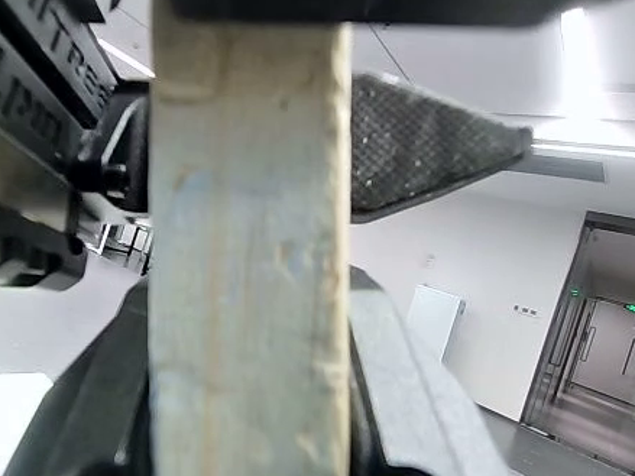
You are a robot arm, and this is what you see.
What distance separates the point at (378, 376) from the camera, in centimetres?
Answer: About 6.6 cm
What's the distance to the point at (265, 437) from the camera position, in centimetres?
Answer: About 6.1 cm
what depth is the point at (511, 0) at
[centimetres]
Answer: About 5.1 cm
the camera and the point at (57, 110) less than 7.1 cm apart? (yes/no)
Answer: No
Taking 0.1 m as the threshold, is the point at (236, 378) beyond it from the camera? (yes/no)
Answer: No
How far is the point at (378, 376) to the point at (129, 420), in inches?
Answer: About 1.4 in
